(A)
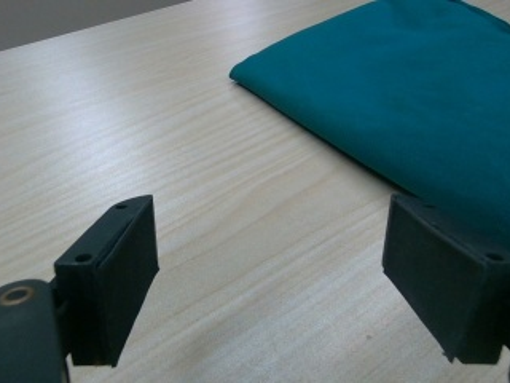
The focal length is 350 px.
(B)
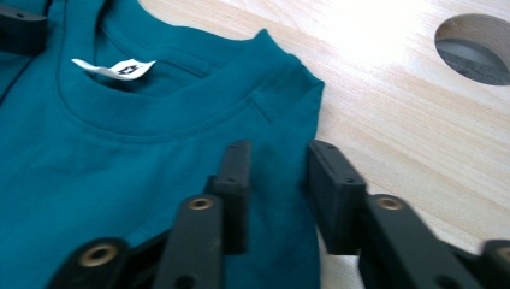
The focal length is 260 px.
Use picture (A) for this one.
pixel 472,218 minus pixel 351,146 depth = -49 millimetres.
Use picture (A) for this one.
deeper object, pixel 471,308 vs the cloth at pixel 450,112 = The cloth at pixel 450,112.
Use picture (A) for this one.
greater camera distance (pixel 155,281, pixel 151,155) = Pixel 151,155.
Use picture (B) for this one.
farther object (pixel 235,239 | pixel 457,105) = Pixel 457,105.
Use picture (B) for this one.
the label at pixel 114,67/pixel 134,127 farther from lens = The label at pixel 114,67.
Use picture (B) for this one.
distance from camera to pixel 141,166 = 95 millimetres.
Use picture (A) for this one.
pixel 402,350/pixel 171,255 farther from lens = Pixel 171,255.
